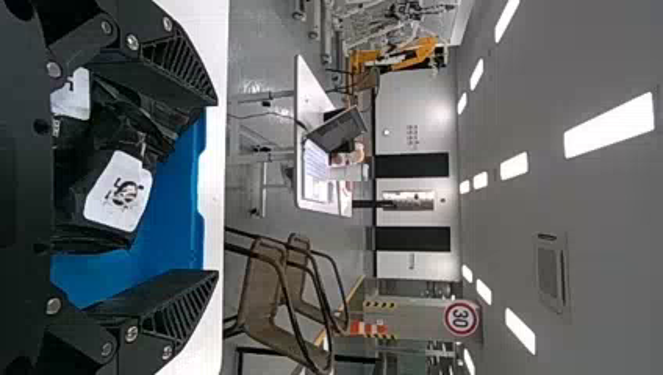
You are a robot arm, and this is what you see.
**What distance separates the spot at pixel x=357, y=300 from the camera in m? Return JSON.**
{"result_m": 7.60}

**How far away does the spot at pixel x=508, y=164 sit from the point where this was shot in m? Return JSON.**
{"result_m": 5.37}

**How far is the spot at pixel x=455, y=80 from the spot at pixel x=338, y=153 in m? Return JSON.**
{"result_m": 7.53}

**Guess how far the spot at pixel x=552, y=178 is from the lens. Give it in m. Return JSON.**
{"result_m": 3.90}

